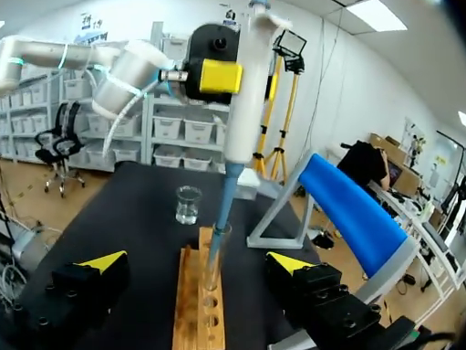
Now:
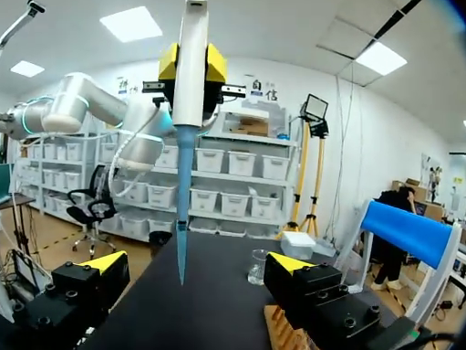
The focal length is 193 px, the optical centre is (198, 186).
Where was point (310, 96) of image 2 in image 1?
[286, 31]
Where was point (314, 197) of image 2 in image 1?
[283, 131]
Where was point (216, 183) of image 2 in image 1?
[180, 110]
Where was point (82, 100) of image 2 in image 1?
[15, 61]
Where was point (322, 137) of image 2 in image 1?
[297, 73]
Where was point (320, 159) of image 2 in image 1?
[293, 94]
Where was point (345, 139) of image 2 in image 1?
[323, 80]
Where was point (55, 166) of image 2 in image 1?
[22, 113]
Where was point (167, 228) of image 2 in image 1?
[132, 156]
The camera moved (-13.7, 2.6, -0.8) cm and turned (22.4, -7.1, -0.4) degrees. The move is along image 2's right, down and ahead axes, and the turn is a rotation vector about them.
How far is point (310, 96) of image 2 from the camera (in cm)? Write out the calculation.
In image 1: (286, 31)
Lens distortion: too large to triangulate
Depth ≈ 142.7 cm
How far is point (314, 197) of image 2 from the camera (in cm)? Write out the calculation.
In image 1: (283, 131)
Lens distortion: too large to triangulate
Depth ≈ 183.4 cm
